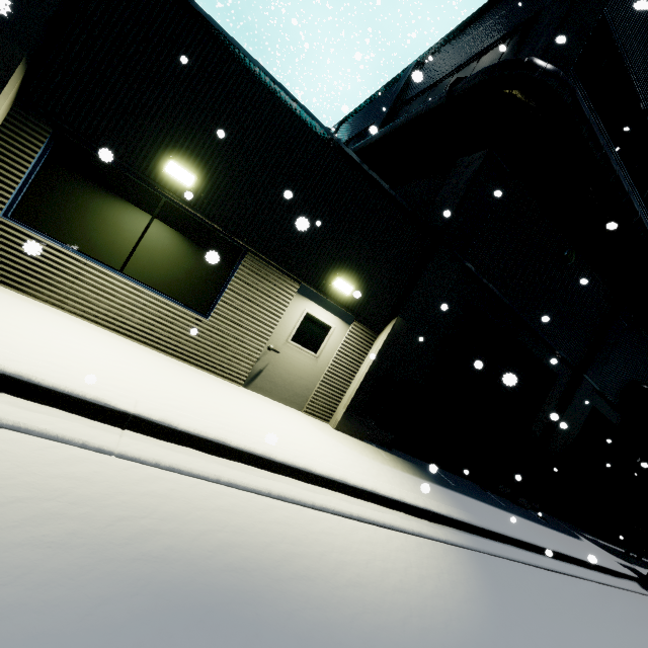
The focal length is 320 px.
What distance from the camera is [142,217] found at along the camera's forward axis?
17.2 feet

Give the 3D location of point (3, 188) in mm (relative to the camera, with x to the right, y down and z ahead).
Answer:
(-4381, -1848, 4430)

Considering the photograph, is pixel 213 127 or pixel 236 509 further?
pixel 213 127

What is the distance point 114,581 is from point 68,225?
496cm

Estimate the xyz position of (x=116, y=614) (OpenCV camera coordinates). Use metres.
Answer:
(-1.15, 1.61, 1.80)

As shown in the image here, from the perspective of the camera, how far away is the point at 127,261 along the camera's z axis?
5258 millimetres

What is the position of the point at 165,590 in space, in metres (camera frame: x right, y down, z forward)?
(-1.01, 1.70, 2.07)

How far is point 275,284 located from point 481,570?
5803mm

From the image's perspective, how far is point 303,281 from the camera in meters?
6.45

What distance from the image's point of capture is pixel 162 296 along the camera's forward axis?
18.1 ft

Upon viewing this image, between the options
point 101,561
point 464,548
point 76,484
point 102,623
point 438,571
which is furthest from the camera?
point 464,548

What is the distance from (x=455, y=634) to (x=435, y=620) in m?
0.21

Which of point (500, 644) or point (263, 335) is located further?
point (263, 335)

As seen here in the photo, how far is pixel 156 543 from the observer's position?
2.37 m

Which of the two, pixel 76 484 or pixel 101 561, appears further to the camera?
pixel 76 484

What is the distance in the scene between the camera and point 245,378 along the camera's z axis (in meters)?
6.36

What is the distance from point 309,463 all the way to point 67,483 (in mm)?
2772

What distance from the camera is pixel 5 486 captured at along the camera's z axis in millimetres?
2150

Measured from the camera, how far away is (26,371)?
293cm

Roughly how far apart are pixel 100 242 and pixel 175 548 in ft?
15.3

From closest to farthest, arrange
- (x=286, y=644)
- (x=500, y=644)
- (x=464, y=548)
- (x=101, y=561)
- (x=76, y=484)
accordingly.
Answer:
(x=101, y=561) < (x=286, y=644) < (x=76, y=484) < (x=500, y=644) < (x=464, y=548)

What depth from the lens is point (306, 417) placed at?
6824mm

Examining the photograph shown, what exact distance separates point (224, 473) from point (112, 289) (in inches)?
140
